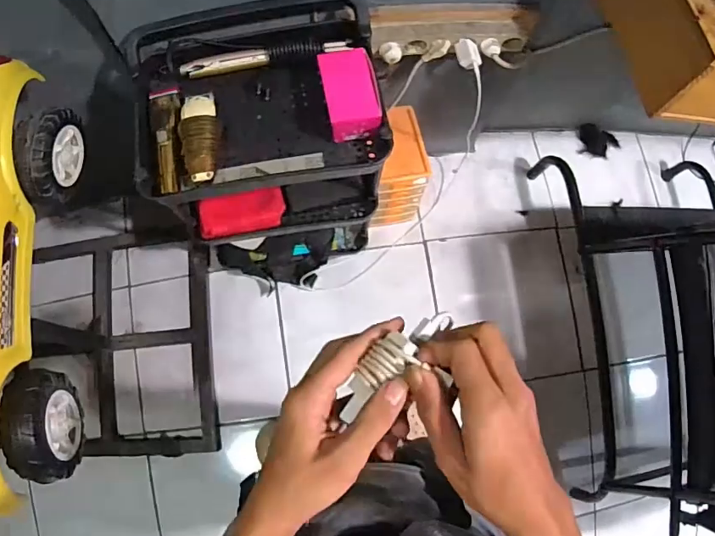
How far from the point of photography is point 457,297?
4.385 feet

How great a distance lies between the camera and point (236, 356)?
1.254 meters

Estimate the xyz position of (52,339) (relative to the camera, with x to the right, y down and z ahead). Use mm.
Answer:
(-806, 168, 1206)

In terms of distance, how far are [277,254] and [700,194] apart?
3.992 feet

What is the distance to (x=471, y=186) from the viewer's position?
54.45 inches

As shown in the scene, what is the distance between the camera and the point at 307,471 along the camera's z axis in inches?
11.19

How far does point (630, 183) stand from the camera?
56.30 inches

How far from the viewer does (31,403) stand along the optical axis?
52.8 centimetres

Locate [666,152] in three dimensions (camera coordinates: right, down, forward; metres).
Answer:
(1.018, -0.417, 1.475)

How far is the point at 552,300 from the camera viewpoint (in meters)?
1.356

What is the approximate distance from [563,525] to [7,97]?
0.797 m

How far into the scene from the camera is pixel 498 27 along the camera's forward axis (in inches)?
31.65

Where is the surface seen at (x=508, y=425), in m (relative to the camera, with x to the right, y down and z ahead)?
(0.085, 0.083, 0.269)

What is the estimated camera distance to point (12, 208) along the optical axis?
588 millimetres
